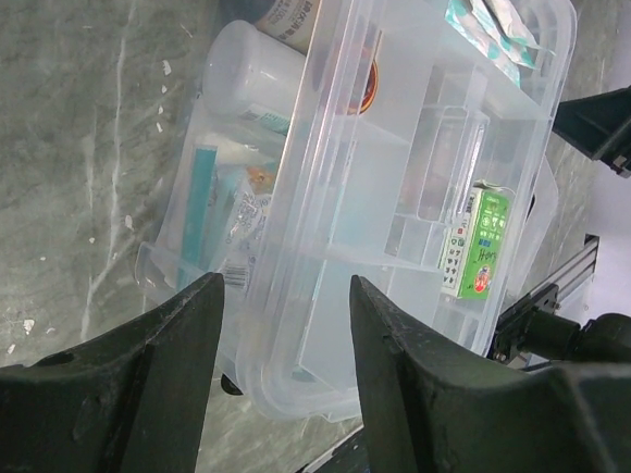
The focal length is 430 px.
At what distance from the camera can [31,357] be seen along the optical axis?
8.03 inches

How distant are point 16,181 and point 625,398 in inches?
8.68

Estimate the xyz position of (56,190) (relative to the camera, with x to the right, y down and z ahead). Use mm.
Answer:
(-122, -21, 195)

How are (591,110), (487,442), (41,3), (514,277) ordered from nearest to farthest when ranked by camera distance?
(487,442)
(41,3)
(591,110)
(514,277)

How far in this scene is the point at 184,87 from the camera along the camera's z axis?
0.225 meters

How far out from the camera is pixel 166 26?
0.211 m

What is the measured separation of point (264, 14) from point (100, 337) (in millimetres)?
187

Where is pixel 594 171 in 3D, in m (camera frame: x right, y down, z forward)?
(0.455, -0.106, 0.699)

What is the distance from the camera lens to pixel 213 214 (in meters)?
0.224

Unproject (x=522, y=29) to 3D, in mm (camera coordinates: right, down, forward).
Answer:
(103, -103, 212)

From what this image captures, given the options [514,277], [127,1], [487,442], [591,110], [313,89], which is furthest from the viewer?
[514,277]

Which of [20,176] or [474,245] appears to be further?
[474,245]

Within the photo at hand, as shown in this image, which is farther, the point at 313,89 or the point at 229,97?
the point at 229,97

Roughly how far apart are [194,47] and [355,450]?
1.225 ft

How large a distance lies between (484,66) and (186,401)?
176mm

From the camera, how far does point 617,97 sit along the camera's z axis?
383 mm

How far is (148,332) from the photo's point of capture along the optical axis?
8.9 cm

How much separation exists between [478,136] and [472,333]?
0.109 m

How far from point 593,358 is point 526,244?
157 mm

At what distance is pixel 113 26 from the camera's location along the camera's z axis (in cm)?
19.5

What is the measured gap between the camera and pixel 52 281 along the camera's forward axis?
203mm

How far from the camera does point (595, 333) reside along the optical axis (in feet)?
1.761

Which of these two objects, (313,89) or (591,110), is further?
(591,110)
